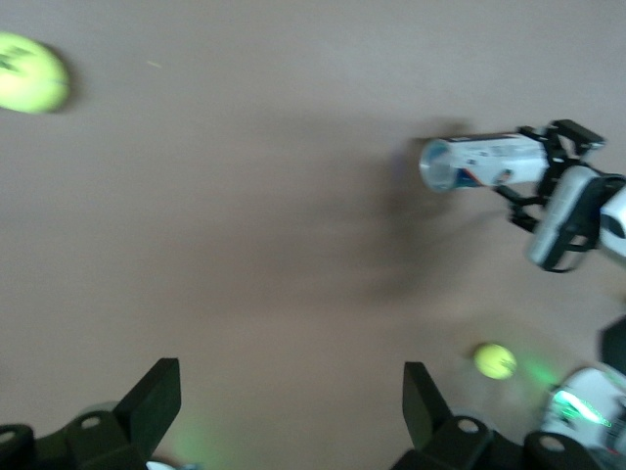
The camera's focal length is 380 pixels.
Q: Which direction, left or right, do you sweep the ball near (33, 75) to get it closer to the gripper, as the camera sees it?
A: right
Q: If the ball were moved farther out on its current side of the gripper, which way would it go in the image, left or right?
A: left
